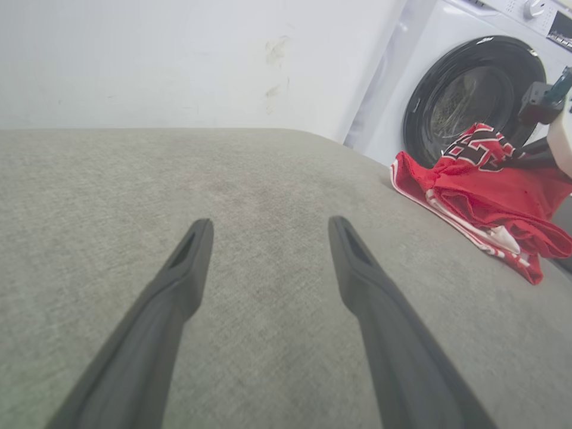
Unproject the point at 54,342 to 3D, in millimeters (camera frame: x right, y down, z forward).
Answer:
(-73, 40, 90)

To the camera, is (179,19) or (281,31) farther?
(281,31)

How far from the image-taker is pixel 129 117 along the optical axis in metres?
0.48

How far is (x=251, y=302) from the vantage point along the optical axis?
0.13 metres

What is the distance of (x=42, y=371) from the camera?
3.25 inches

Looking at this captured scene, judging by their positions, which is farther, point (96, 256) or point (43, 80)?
point (43, 80)

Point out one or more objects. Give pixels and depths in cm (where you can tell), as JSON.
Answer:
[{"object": "white wall", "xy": [142, 60], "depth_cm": 44.9}, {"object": "white washing machine", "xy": [470, 89], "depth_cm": 89.5}, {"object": "garment", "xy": [500, 202]}]

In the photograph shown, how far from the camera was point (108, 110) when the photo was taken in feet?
1.49

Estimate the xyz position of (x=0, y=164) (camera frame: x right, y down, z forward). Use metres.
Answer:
(-0.154, -0.027, 0.149)

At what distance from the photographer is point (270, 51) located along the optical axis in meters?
0.62

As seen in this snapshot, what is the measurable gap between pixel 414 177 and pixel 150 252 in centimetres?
30.7

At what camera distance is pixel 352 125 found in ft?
3.40

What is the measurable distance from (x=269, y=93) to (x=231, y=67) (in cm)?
12.9

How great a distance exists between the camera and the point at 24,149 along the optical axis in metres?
0.17

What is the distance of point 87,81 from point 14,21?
0.10 m

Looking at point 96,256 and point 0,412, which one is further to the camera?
point 96,256

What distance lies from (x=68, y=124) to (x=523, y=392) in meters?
0.57

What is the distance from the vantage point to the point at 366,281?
74 mm
